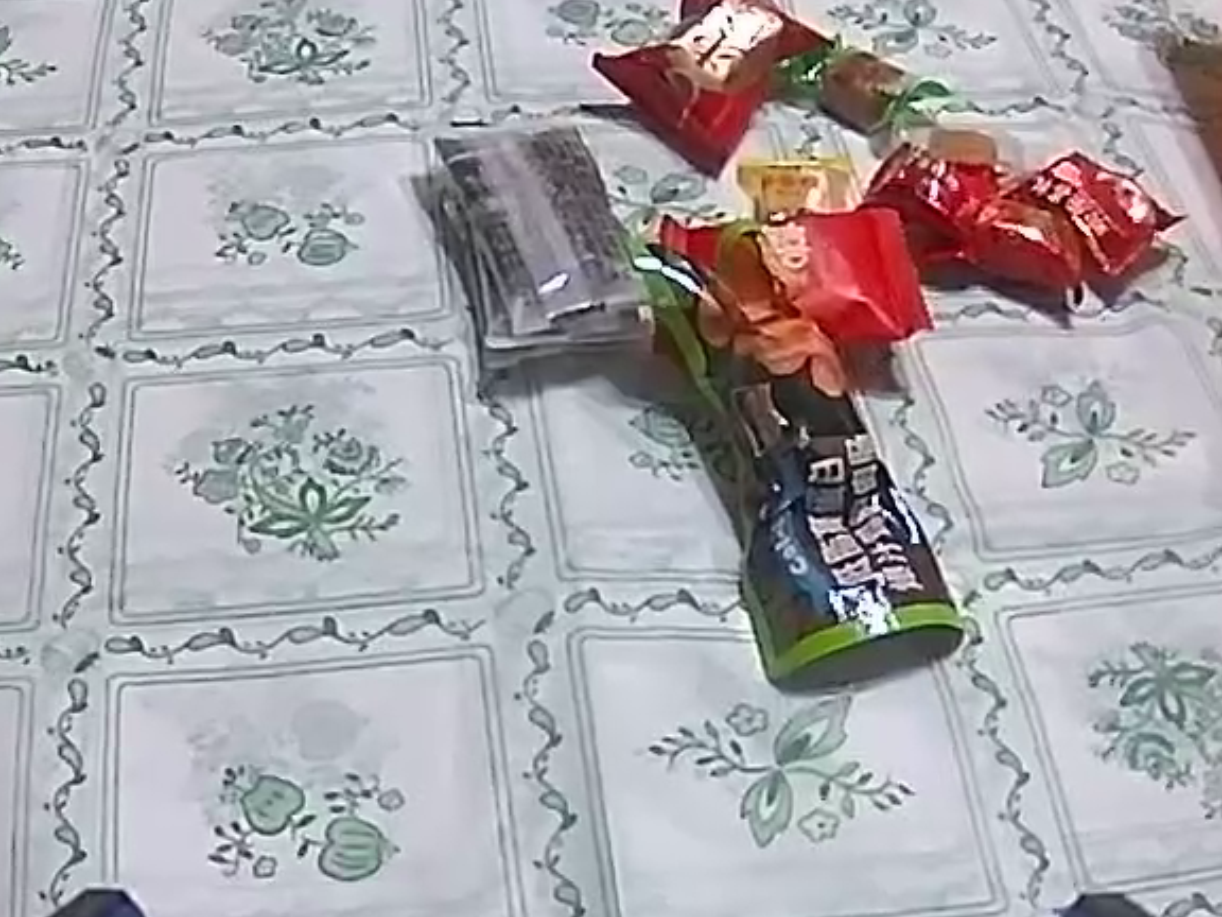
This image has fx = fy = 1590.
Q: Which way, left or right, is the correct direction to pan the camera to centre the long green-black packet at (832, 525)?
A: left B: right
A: B: right
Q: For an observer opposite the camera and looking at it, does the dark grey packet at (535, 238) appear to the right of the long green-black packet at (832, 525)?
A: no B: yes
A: B: yes
